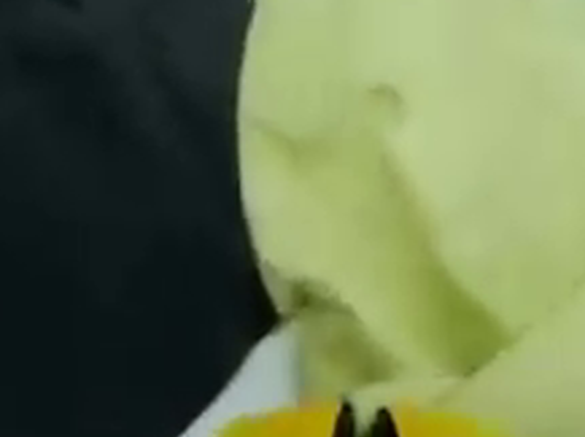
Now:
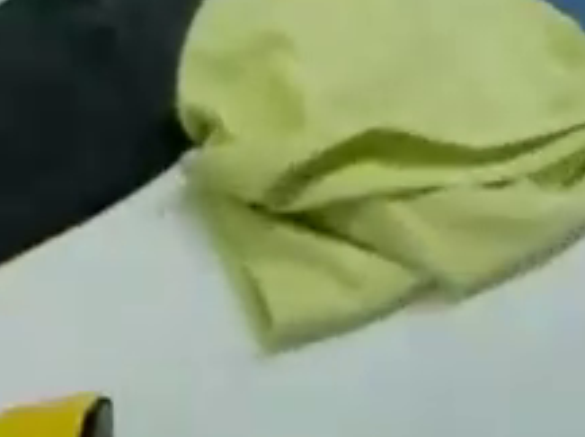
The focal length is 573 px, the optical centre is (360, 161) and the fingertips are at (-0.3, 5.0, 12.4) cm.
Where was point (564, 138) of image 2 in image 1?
out of view
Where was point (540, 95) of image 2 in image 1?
out of view
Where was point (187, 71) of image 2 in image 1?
[252, 139]
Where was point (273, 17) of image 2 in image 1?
[362, 25]
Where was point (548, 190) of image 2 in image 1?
out of view
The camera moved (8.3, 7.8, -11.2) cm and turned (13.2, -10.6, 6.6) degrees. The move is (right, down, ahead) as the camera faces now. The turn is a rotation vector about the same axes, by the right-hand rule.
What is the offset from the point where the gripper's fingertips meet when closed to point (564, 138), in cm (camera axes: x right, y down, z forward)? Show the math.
In image 1: out of view, so can't triangulate
Estimated depth ~ 30.4 cm
Right of the camera ~ 11.4 cm
Down from the camera ~ -1.3 cm
Offset = (right, down, depth) - fingertips = (11.4, -1.3, 30.4) - (-0.3, 5.0, 12.4) = (11.7, -6.3, 18.0) cm
If I closed now, would that point be between the fingertips? no
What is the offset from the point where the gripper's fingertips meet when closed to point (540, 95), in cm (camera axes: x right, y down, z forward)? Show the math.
In image 1: out of view, so can't triangulate
Estimated depth ~ 34.0 cm
Right of the camera ~ 11.2 cm
Down from the camera ~ -4.1 cm
Offset = (right, down, depth) - fingertips = (11.2, -4.1, 34.0) - (-0.3, 5.0, 12.4) = (11.5, -9.1, 21.6) cm
If I closed now, would that point be between the fingertips? no
